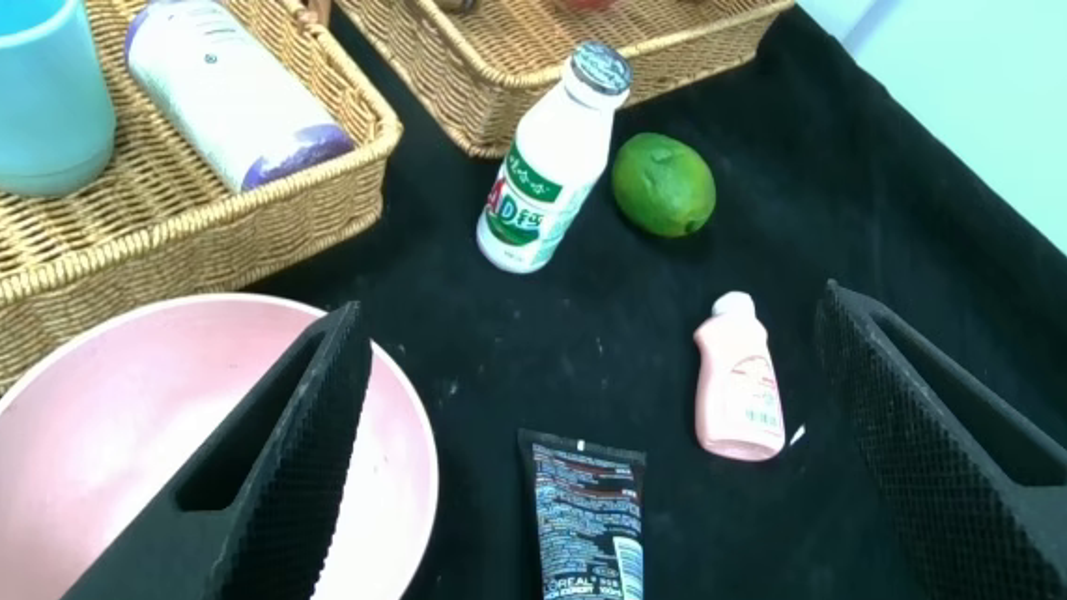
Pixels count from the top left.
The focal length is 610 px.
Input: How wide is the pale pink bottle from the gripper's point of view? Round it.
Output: Approximately 5 centimeters.
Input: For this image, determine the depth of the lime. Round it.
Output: Estimated at 40 centimeters.
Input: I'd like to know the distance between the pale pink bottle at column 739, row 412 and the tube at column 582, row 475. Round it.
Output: About 11 centimeters, straight-line.
